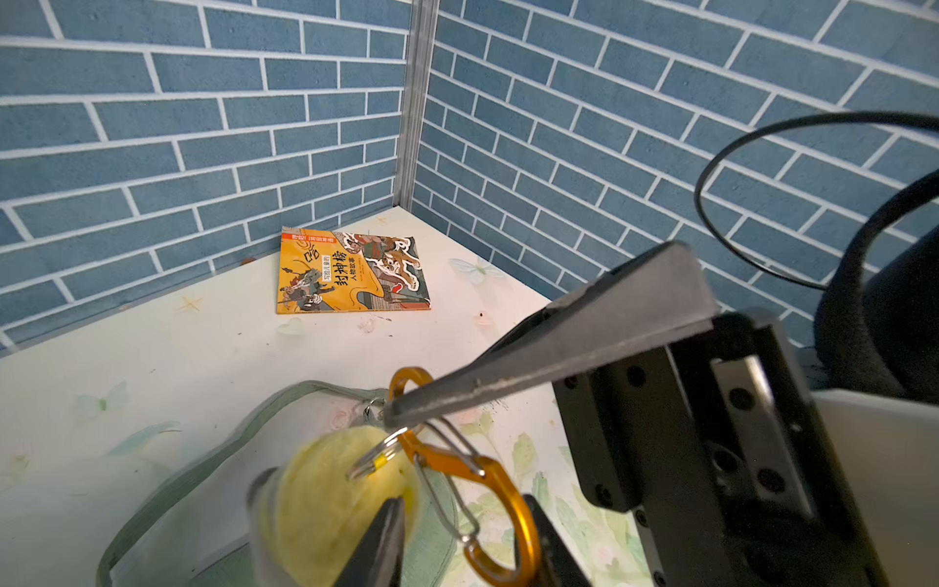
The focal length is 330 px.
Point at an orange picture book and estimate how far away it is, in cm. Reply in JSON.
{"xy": [351, 271], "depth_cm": 53.8}
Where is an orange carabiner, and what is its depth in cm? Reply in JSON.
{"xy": [513, 503], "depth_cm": 7.7}
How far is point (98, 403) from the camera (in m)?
0.334
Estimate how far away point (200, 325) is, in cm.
42.2
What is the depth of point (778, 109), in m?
0.393
